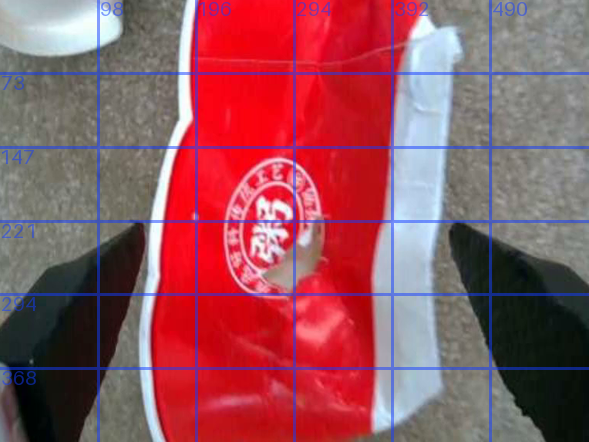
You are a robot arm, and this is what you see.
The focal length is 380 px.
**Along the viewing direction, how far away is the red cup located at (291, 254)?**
13.0 cm

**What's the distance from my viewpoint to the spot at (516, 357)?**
9.7 cm

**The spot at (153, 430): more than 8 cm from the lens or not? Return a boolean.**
true

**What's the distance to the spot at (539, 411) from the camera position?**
9.0 cm

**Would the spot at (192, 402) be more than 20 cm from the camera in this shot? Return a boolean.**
false

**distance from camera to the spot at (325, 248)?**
12.7 cm

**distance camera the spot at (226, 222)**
13.7 cm

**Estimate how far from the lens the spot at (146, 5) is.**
17.8 cm

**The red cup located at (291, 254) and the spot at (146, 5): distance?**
12.3 cm

